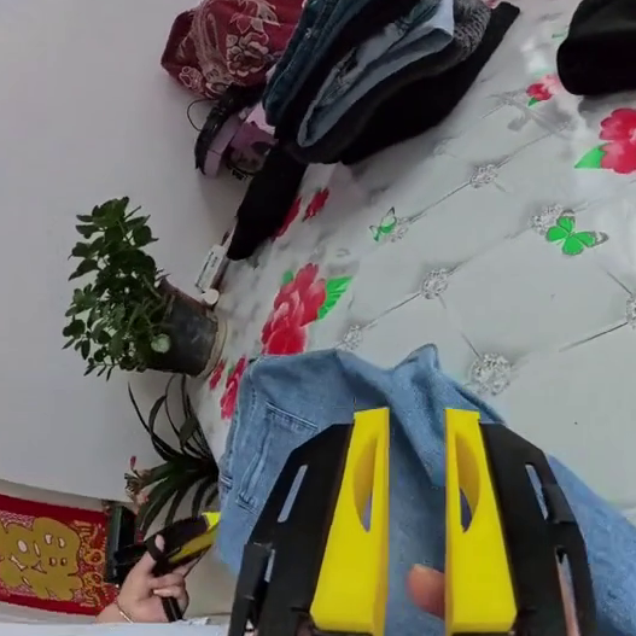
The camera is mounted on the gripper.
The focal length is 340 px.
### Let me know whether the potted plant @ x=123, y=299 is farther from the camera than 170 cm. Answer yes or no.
no

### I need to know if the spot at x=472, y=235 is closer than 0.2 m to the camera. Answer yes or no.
no

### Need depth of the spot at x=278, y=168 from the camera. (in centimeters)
87.4

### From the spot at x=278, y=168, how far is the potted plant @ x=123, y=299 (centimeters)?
48.1

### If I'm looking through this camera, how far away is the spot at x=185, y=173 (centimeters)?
118.8

